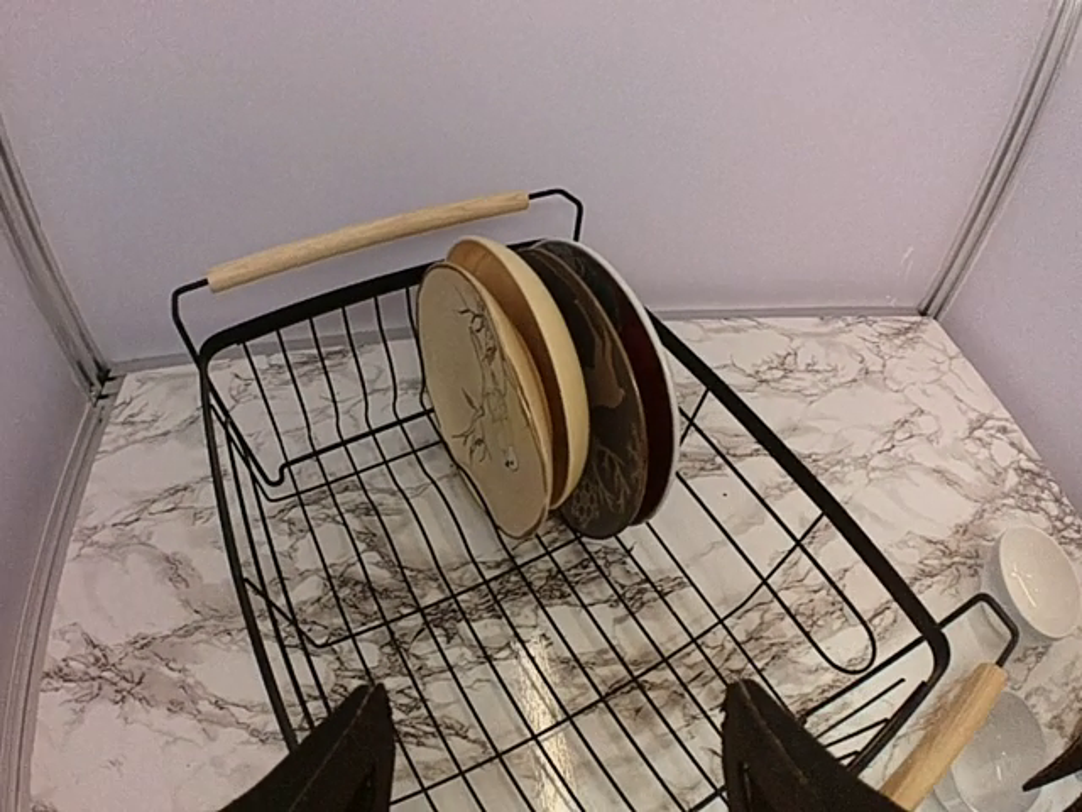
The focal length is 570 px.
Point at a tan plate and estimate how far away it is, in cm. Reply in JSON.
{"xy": [486, 393], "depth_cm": 39.8}
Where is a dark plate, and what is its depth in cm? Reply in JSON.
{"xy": [602, 503], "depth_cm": 39.5}
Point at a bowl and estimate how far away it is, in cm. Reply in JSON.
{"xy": [1032, 579], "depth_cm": 41.3}
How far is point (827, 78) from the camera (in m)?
0.48
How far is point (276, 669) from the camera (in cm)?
35.5
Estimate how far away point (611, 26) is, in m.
0.42
